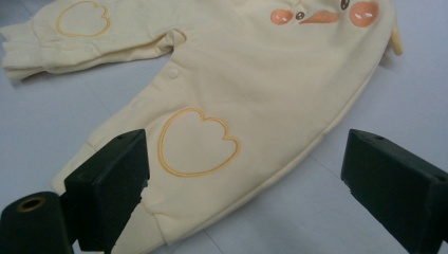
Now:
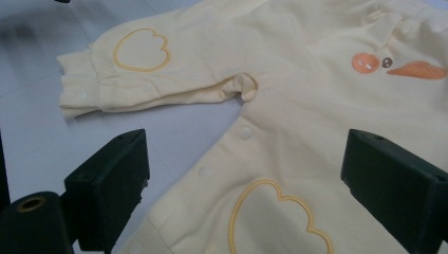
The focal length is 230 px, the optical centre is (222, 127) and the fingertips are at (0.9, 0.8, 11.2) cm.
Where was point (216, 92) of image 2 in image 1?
[152, 49]
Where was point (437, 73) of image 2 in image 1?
[333, 17]
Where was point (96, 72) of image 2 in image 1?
[38, 38]
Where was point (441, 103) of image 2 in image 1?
[335, 39]
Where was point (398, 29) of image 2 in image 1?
out of view
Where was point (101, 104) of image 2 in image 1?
[45, 63]
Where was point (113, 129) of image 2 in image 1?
[60, 88]
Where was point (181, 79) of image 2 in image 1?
[120, 39]
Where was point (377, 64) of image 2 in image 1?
[291, 16]
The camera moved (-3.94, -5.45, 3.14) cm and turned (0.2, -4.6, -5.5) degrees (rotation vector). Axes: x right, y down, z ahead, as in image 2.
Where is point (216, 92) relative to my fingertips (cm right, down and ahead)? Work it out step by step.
Same point in image 1: (152, 49)
Lens distortion: small
Without the rotation = (152, 49) rotated by (-0.2, 4.6, 5.5) degrees = (179, 46)
Parallax in y = 46 − 92 = -46 px
Pixels from centre = 46 − 127 = -81 px
Depth = (focal length × move down − pixels from centre × move ahead) ÷ parallax = (230 × (-5.45) − (-81) × 3.14) ÷ (-46) = (-1253.5 − (-254.34)) ÷ (-46) = -999.16 ÷ (-46) = 21.7 cm
Right of the camera = (x − centre x) × depth ÷ focal length = (216 − 222) × 21.7 ÷ 230 = -0.6 cm
Down from the camera = (y − centre y) × depth ÷ focal length = (92 − 127) × 21.7 ÷ 230 = -3.3 cm
From the fingertips = (right, down, depth) − fingertips = (-0.6, -3.3, 21.7) − (0.9, 0.8, 11.2) = (-1.5, -4.1, 10.5) cm
Between the fingers? no
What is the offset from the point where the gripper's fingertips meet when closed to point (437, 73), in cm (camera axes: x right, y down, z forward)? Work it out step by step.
Same point in image 1: (333, 17)
Lens distortion: small
Without the rotation = (333, 17) rotated by (-0.2, 4.6, 5.5) degrees = (367, 26)
Parallax in x = 367 − 437 = -70 px
Pixels from centre = 367 − 222 = 145 px
Depth = (focal length × move right − pixels from centre × move ahead) ÷ parallax = (230 × (-3.94) − 145 × 3.14) ÷ (-70) = (-906.2 − 455.3) ÷ (-70) = -1361.5 ÷ (-70) = 19.4 cm
Right of the camera ≈ 18.3 cm
Down from the camera ≈ -4.6 cm
From the fingertips = (right, down, depth) − fingertips = (18.3, -4.6, 19.4) − (0.9, 0.8, 11.2) = (17.4, -5.4, 8.2) cm
Between the fingers? no
